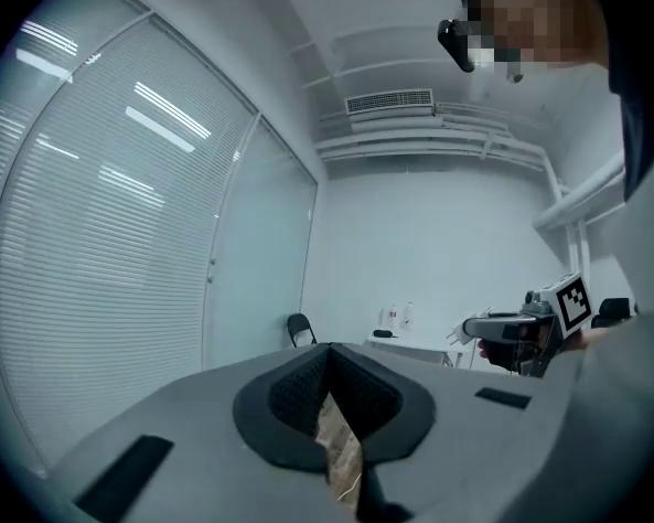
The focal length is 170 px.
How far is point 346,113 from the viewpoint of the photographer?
1.420 metres

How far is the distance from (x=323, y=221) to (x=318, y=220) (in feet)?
0.275

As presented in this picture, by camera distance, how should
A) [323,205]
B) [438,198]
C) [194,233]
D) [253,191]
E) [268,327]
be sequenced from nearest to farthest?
[194,233] < [253,191] < [268,327] < [438,198] < [323,205]

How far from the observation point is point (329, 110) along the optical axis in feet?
6.156

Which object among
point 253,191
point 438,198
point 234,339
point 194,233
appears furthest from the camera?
point 438,198

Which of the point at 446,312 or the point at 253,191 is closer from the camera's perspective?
the point at 253,191

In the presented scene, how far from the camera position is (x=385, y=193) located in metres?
1.960

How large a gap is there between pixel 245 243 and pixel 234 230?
13.2 cm

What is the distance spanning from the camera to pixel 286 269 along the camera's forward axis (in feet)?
5.244

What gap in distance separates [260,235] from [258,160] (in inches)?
23.87

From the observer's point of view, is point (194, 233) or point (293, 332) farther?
point (293, 332)

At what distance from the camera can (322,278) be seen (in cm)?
200.3

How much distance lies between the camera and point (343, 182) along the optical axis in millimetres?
2199

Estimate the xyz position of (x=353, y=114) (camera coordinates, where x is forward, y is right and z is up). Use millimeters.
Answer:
(1438, 284, 1592)

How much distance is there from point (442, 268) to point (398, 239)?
1.911 feet

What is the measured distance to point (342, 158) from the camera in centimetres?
198.0

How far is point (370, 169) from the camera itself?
2.110 meters

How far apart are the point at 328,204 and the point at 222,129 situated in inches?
61.39

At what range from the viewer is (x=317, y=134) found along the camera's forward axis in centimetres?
188.4

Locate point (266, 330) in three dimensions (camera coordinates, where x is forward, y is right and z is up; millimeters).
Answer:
(1356, -534, -608)

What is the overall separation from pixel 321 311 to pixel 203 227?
1509 millimetres

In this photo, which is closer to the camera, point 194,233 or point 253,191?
point 194,233

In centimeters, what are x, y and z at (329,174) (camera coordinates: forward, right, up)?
(229.1, 3.2, 128.0)
